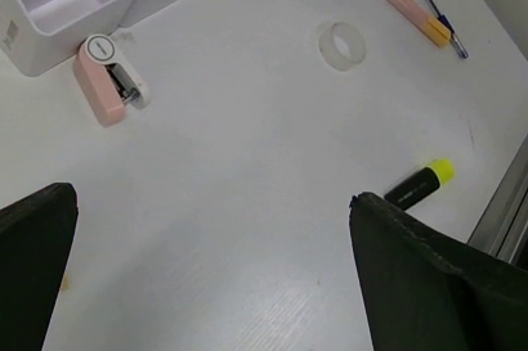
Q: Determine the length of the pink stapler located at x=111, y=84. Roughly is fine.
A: About 6cm.
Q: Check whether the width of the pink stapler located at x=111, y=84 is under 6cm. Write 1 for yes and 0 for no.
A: 1
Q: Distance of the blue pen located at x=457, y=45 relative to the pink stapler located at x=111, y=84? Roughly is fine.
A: About 50cm.
